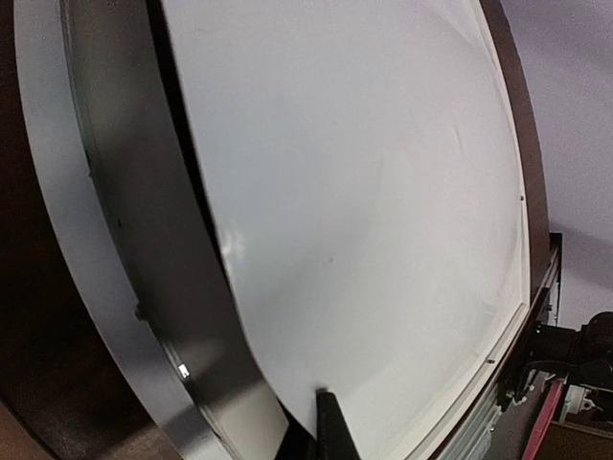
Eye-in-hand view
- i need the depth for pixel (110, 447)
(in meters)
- About 0.082 m.
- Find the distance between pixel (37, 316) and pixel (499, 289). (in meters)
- 0.321 m or so.
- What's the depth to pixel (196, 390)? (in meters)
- It's about 0.098 m away.
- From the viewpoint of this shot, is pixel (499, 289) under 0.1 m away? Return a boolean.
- false
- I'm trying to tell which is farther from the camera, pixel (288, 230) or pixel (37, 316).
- Farther: pixel (288, 230)
